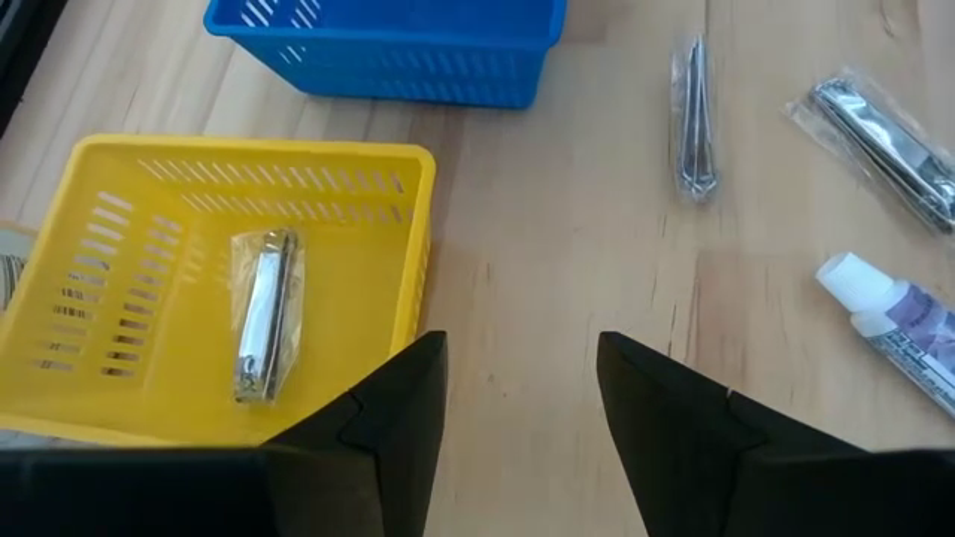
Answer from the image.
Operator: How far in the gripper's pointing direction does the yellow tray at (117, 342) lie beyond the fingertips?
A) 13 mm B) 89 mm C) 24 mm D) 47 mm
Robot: B
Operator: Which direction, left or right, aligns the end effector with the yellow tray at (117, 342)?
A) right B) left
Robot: B
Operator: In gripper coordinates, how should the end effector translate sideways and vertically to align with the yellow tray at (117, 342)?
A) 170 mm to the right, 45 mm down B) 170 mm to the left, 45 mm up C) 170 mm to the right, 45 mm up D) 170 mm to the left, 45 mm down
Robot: D
